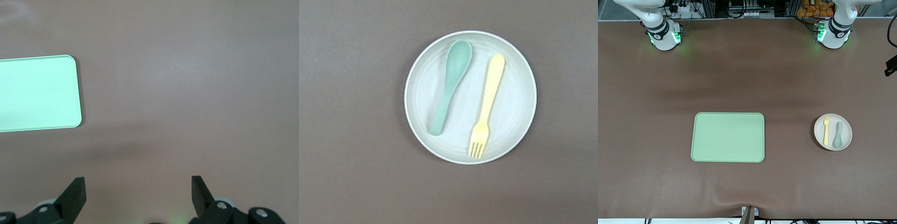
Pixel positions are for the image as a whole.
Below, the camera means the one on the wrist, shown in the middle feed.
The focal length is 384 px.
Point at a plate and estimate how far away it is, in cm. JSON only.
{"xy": [517, 101], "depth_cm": 59.5}
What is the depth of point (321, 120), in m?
0.61
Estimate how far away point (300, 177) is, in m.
0.63
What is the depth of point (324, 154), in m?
0.62
